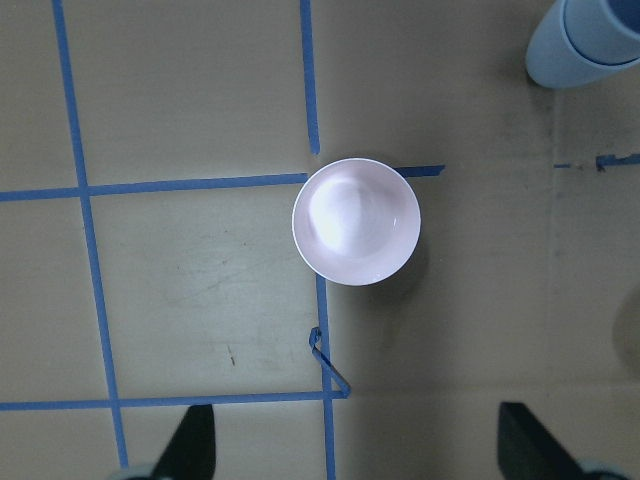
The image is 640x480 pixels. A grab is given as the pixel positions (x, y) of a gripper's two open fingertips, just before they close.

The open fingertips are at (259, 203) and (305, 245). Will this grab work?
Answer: No

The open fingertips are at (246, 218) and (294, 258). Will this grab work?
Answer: No

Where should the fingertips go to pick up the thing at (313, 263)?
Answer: [[368, 217], [426, 227]]

